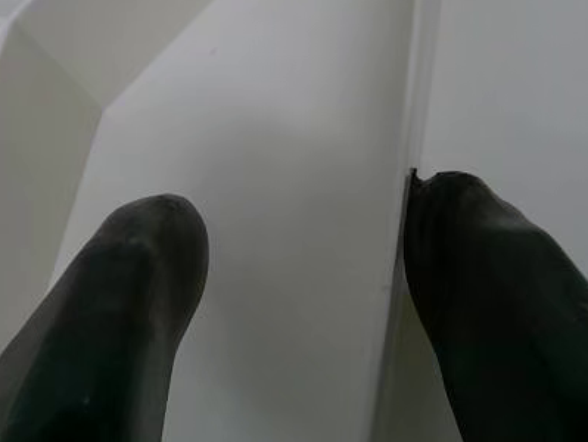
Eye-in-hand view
- The surface at (267, 349): less than 20 cm from camera?
A) No
B) Yes
- B)
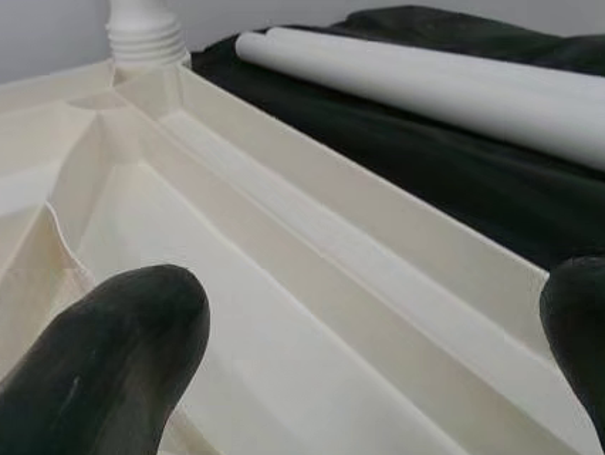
- The surface at (114, 211): less than 50 cm from camera?
A) No
B) Yes
- B)
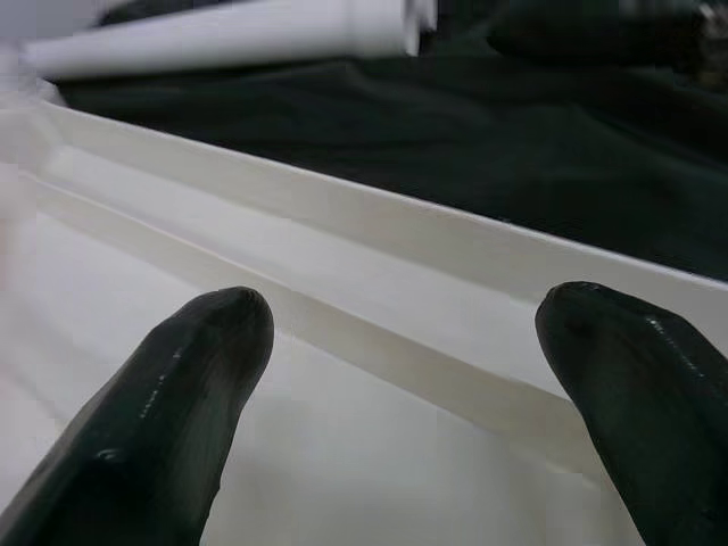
- The surface at (643, 452): less than 3 cm from camera?
A) Yes
B) No
- B)
